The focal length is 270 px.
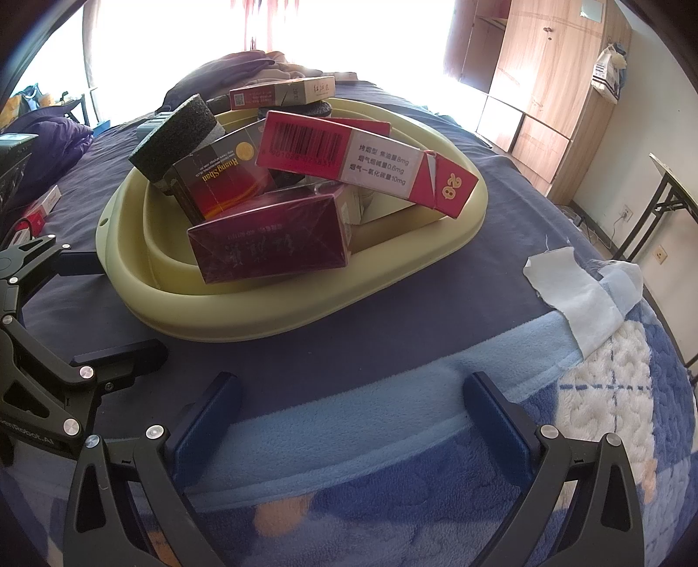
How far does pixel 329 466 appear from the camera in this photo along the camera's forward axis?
0.108m

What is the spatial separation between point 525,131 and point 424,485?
2.013 m

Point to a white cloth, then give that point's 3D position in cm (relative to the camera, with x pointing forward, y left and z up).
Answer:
[576, 292], at (18.5, -20.3, 0.2)

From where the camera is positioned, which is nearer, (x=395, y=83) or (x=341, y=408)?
(x=341, y=408)

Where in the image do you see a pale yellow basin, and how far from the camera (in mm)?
[244,315], 109 mm

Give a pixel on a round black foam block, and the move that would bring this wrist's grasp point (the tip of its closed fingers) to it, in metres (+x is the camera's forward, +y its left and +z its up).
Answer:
(175, 135), offset (0.002, 0.127, 0.147)

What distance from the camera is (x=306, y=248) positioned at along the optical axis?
3.99 inches

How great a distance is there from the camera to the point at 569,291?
0.614 feet

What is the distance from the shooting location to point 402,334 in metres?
0.154

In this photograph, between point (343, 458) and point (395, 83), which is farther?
point (395, 83)

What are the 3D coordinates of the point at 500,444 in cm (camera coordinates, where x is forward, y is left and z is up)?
(8.2, -5.7, -5.8)

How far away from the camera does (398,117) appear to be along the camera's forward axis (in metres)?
0.214

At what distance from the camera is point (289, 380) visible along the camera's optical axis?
133 millimetres

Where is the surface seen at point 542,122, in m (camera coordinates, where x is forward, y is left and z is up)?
(1.130, -1.204, 1.107)

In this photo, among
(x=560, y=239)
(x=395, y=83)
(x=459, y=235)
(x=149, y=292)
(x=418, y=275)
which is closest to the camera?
(x=149, y=292)

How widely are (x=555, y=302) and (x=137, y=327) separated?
0.326 m

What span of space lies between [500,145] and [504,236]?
1.880 metres

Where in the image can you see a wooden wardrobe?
(545, 87)

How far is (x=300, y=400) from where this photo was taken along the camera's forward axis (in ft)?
0.417

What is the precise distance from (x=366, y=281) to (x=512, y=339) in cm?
11.2

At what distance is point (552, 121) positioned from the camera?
1059 millimetres
